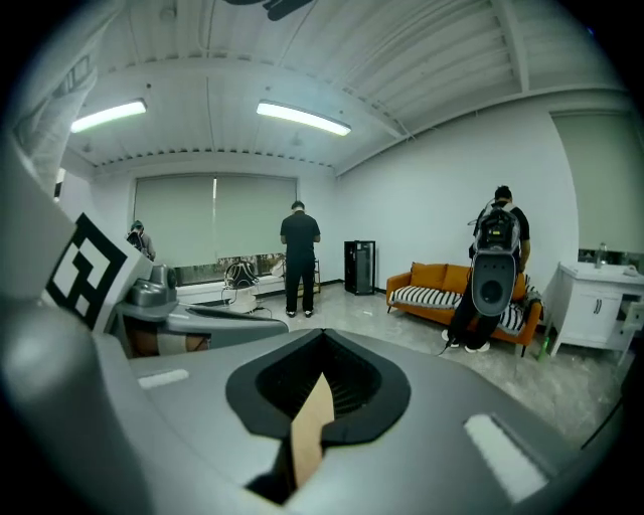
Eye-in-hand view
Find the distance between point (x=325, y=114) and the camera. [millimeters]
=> 1640
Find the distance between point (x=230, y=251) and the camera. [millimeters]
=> 2725
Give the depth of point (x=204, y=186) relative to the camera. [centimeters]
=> 232.5
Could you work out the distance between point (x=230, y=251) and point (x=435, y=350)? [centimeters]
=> 342.6
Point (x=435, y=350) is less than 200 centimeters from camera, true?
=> Yes
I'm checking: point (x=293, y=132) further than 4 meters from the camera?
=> No
